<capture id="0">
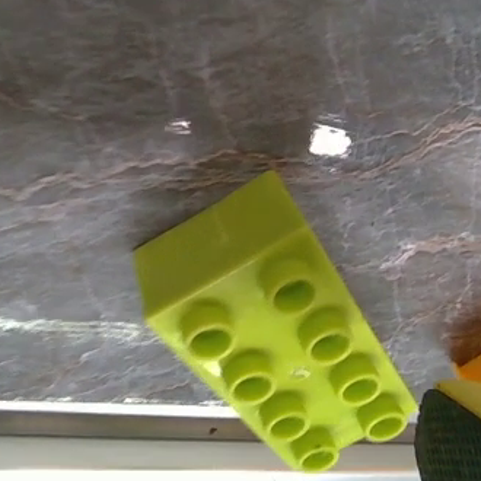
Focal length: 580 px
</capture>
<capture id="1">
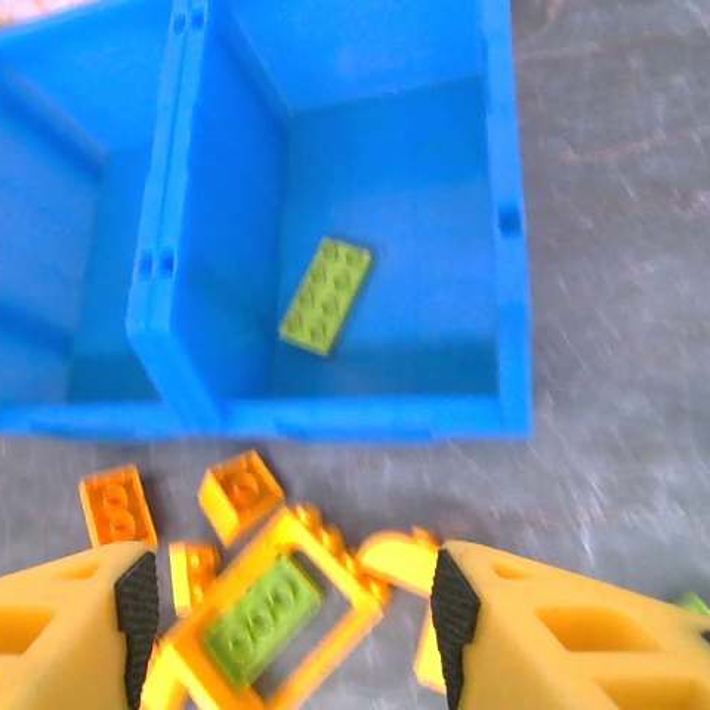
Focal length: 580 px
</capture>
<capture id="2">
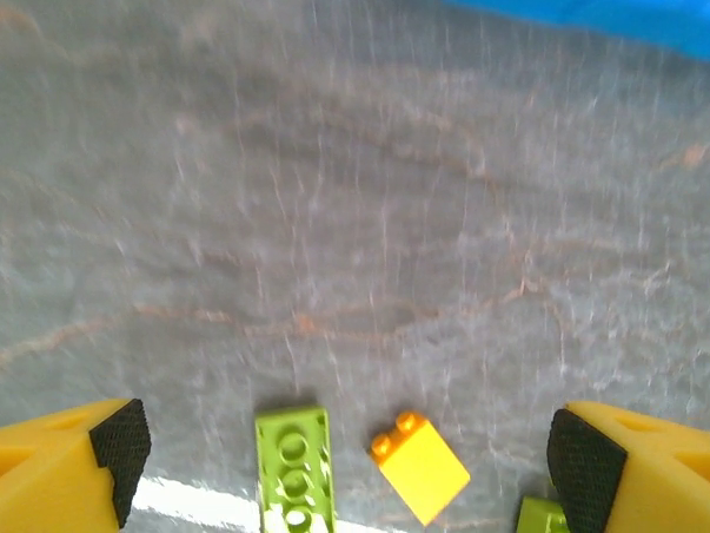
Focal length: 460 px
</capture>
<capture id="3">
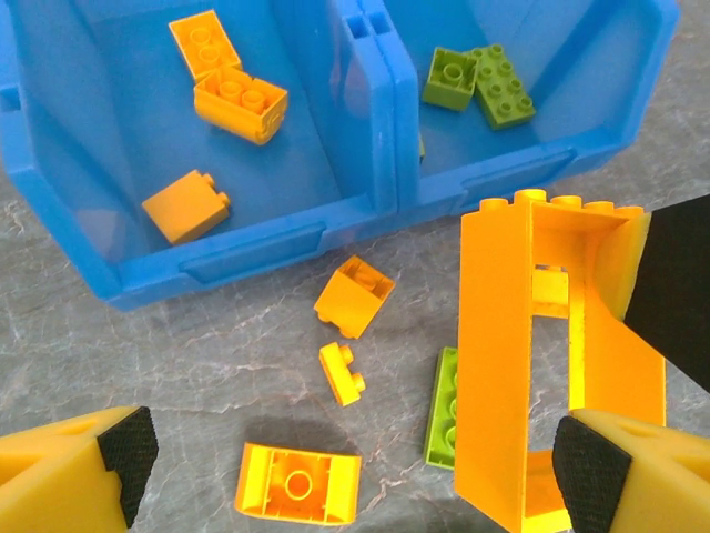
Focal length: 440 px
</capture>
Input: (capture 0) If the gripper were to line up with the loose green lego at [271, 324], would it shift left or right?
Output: right
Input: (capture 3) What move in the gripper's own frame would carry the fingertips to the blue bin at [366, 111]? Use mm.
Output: right: 4 mm, up: 50 mm, forward: 136 mm
